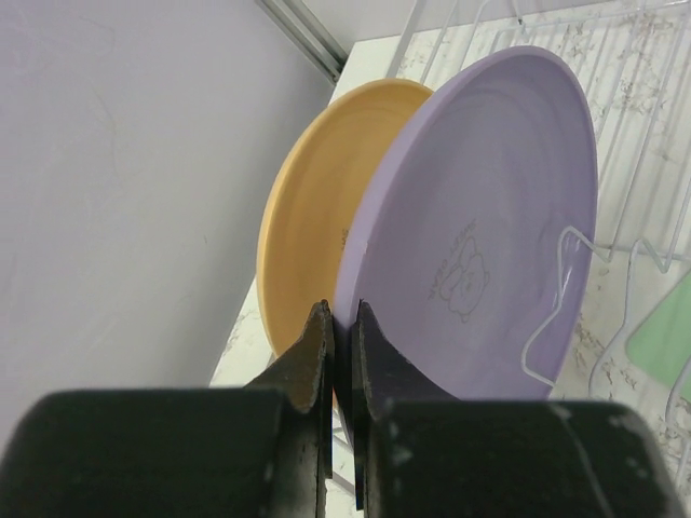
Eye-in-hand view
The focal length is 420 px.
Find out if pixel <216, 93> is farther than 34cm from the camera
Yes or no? Yes.
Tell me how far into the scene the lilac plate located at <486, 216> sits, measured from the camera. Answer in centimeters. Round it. 18cm.
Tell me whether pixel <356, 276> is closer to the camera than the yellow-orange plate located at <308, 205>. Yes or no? Yes.
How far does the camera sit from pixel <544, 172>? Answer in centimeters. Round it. 20cm.
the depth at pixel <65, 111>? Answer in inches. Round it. 15in.
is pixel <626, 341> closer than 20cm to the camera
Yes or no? No.
